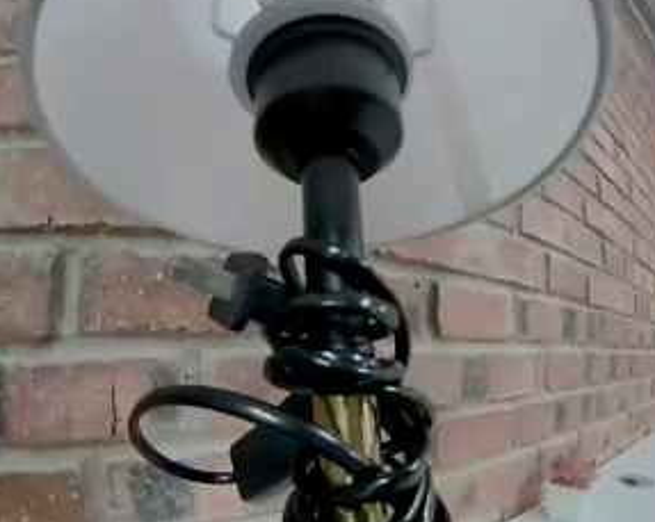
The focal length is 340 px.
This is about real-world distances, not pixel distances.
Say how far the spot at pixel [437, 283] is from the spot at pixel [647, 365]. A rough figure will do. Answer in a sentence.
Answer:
The Euclidean distance from the spot at pixel [437, 283] to the spot at pixel [647, 365] measures 0.66 m.
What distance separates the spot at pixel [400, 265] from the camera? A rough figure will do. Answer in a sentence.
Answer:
Along the camera's viewing axis, the spot at pixel [400, 265] is 0.26 m out.
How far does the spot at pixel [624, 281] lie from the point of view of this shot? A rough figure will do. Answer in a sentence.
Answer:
In this image, the depth of the spot at pixel [624, 281] is roughly 0.50 m.
